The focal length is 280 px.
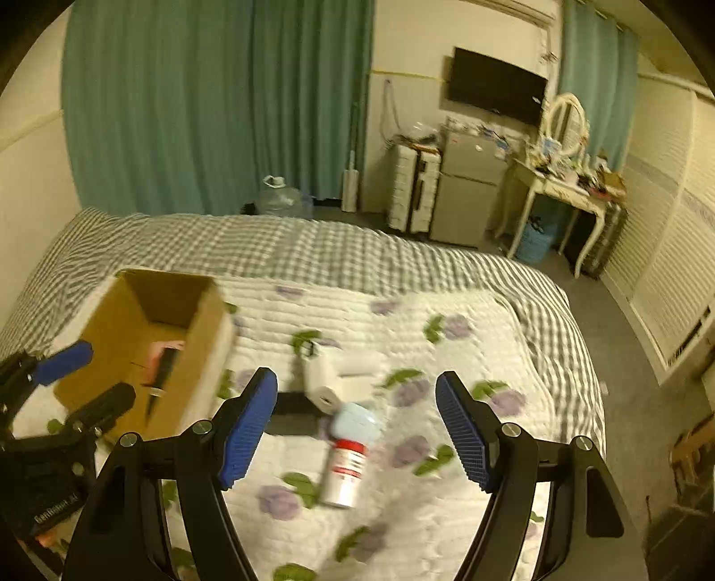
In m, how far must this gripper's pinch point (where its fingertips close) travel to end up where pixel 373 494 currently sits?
0.197

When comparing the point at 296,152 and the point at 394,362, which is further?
the point at 296,152

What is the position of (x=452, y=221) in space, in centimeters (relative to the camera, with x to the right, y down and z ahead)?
(64.1, -53.6, 174.5)

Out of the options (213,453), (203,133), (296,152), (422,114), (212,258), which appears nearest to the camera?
(213,453)

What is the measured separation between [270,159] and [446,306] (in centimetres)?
217.0

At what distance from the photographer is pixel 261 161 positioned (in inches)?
78.25

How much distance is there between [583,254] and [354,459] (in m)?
2.262

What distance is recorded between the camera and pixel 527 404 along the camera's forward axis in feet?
0.801

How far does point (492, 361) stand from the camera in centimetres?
32.1

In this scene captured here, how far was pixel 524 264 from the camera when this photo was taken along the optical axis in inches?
69.19

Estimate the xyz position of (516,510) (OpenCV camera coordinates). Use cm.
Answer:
(3.7, 4.9, 4.2)

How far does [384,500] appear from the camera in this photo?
0.224 meters

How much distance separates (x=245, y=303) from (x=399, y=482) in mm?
315

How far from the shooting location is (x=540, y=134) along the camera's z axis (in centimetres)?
139.3

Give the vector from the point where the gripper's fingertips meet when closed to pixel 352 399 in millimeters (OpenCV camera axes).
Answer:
(-7, 83, 189)

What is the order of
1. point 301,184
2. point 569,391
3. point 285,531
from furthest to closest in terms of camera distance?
1. point 301,184
2. point 569,391
3. point 285,531

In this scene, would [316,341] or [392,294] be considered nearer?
[316,341]

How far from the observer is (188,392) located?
8.98 inches

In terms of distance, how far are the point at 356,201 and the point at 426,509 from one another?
7.330 ft

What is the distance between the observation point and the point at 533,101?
4.173ft

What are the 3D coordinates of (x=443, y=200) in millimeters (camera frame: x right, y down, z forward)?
(559, -647, 1654)

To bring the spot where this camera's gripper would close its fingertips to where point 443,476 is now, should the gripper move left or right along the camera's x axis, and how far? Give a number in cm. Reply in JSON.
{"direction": "right", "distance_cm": 8.1}

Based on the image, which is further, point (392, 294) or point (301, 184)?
point (301, 184)

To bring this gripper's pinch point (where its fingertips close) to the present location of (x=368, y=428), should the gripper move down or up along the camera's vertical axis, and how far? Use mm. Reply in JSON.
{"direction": "down", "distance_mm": 112}

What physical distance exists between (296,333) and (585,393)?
1.446 feet

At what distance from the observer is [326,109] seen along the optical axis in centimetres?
171.2

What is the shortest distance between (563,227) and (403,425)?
239.6 centimetres
